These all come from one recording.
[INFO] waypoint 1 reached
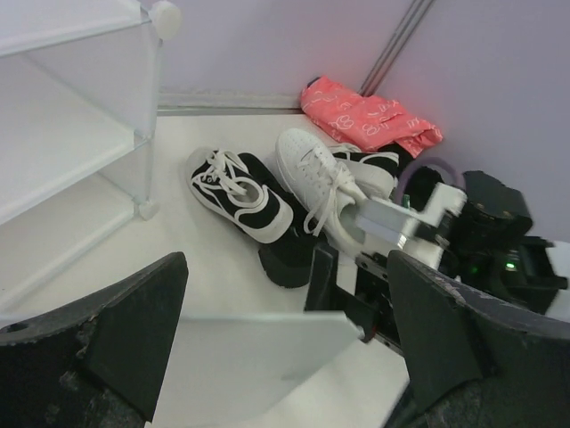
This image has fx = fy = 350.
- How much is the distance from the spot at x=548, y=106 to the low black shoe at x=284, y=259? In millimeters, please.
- 623 mm
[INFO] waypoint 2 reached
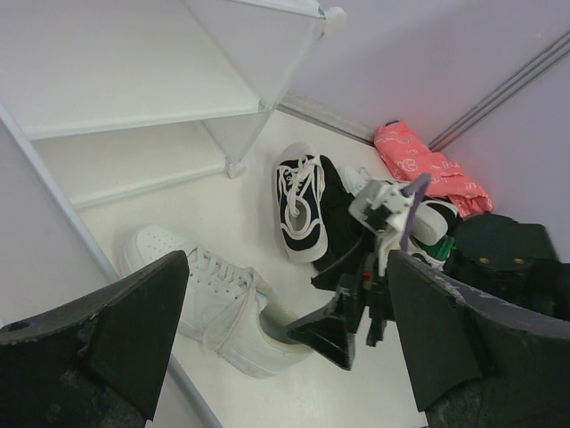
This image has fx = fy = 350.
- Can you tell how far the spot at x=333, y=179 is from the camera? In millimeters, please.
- 712 mm
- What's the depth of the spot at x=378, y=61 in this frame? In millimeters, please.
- 844 mm
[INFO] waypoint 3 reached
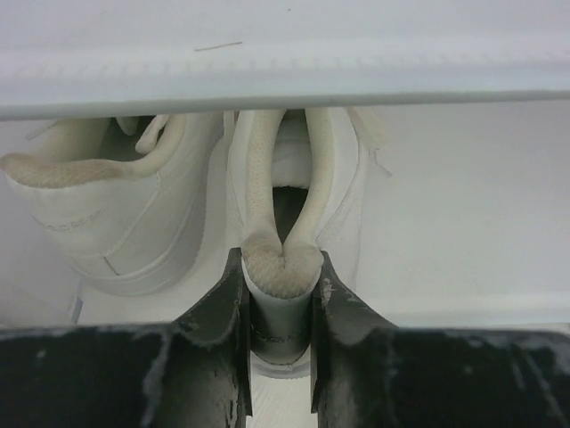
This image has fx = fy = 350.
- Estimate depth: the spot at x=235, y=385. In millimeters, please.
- 79 mm
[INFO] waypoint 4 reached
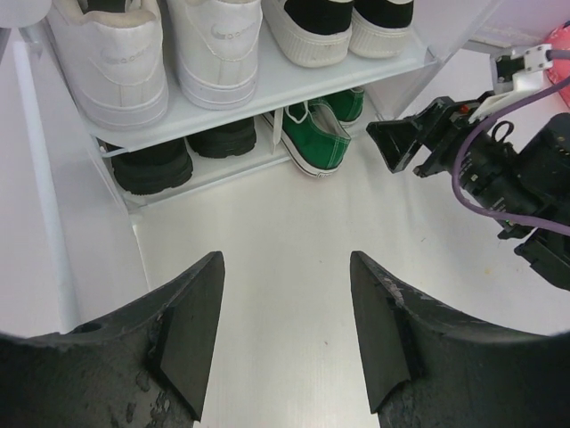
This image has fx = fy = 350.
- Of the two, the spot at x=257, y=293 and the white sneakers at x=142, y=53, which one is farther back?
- The spot at x=257, y=293
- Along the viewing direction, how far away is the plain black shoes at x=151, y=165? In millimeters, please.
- 377 mm
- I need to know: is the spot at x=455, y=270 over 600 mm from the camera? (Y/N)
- N
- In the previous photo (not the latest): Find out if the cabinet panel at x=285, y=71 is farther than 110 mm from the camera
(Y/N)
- N
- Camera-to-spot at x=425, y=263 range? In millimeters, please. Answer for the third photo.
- 220 mm
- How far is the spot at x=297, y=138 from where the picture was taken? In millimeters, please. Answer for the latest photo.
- 472 mm
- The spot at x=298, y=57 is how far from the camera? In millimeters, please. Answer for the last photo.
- 364 mm
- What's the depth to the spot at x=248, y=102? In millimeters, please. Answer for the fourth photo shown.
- 333 mm
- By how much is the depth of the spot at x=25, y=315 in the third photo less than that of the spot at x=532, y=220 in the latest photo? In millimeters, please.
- 154 mm
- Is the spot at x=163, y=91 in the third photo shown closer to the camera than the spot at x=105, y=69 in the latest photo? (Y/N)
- Y
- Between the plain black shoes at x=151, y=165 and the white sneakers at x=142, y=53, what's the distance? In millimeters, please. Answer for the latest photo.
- 169 mm
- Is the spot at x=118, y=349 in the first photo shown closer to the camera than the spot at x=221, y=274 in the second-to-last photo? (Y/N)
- Y
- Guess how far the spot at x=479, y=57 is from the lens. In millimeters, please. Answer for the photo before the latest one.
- 72 mm
